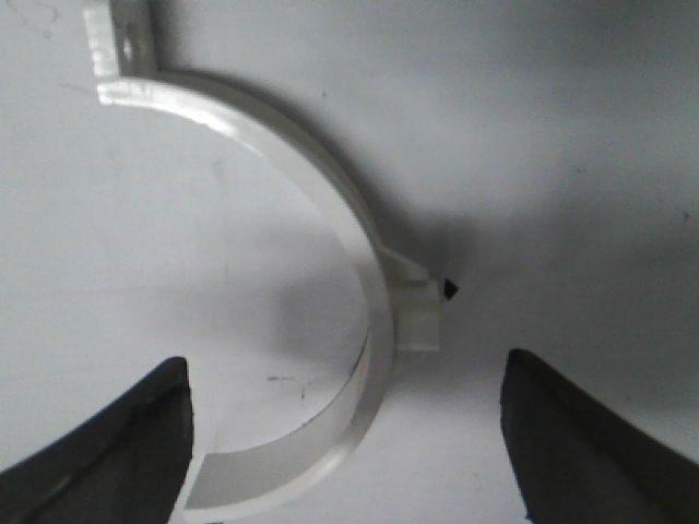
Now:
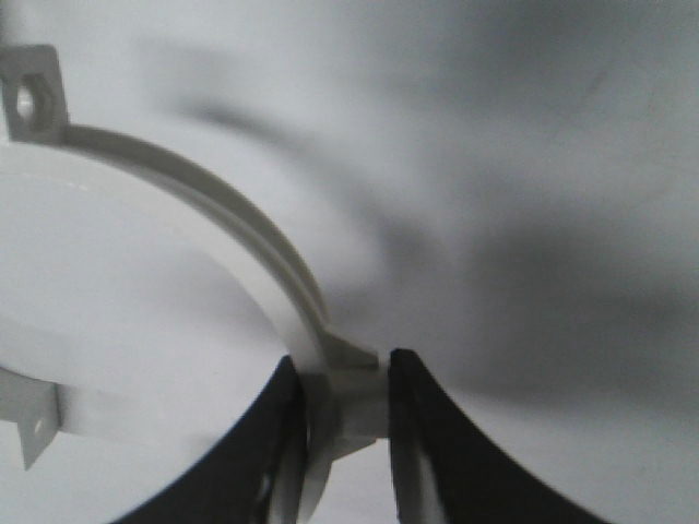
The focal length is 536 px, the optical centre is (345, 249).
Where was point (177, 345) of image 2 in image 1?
out of view
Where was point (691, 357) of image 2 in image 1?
out of view
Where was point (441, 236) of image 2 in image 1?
out of view
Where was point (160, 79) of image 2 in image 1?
out of view
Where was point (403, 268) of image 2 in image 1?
out of view
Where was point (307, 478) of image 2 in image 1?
on the gripper
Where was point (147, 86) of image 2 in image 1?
out of view
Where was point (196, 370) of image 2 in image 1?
out of view
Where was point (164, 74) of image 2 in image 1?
out of view
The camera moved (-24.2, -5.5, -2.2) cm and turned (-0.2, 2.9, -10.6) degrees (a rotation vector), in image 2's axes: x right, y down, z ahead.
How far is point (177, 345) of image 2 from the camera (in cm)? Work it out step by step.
In image 1: out of view, so can't triangulate
Depth ≈ 18.4 cm
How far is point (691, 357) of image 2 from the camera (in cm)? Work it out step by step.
In image 1: out of view, so can't triangulate
Depth ≈ 16.9 cm
